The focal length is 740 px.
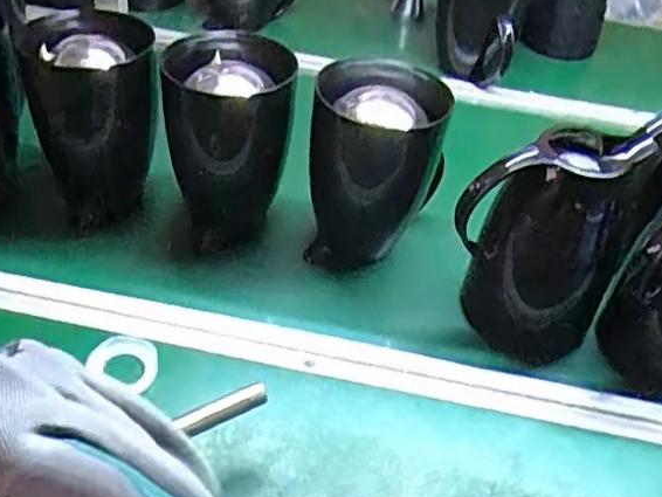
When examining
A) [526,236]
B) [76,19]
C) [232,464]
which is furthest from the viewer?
[76,19]

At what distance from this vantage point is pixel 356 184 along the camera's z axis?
0.742 m

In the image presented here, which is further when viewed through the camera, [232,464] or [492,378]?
[492,378]

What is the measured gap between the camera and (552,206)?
0.650 metres

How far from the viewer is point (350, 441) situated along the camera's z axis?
0.618 meters

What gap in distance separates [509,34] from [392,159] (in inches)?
16.97

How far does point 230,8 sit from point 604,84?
2.255ft

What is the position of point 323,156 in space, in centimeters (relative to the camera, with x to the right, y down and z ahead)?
(-0.7, -9.0, 72.3)

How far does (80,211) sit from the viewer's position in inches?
37.48

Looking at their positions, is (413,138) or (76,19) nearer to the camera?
(413,138)

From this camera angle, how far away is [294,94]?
2.308 feet

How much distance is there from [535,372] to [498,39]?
0.554 metres

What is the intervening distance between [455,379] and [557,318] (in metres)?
0.119

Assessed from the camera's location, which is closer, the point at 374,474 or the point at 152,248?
the point at 374,474

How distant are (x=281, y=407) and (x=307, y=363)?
61 mm

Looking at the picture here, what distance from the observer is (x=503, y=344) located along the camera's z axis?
28.76 inches

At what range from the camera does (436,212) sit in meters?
0.881

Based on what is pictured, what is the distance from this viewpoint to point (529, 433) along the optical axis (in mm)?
658

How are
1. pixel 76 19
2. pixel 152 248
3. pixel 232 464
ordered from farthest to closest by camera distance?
pixel 152 248
pixel 76 19
pixel 232 464

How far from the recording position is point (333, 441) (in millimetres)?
617

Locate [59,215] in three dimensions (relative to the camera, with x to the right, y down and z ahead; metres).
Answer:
(-0.353, -0.042, 0.958)

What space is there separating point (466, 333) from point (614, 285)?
5.83 inches

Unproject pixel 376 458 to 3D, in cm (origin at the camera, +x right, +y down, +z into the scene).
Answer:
(3.7, 17.3, 60.8)
